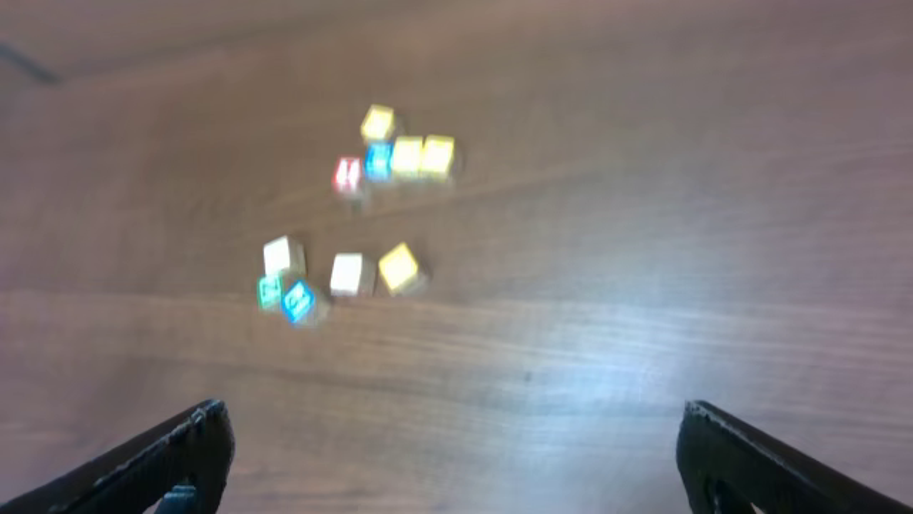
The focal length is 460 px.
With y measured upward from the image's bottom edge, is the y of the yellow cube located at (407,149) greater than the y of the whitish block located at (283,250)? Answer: Yes
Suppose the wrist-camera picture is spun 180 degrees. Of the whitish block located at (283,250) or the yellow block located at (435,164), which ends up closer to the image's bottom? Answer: The yellow block
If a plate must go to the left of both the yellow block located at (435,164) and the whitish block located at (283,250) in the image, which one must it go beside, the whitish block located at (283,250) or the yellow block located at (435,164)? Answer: The whitish block
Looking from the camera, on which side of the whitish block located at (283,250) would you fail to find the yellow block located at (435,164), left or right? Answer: Left
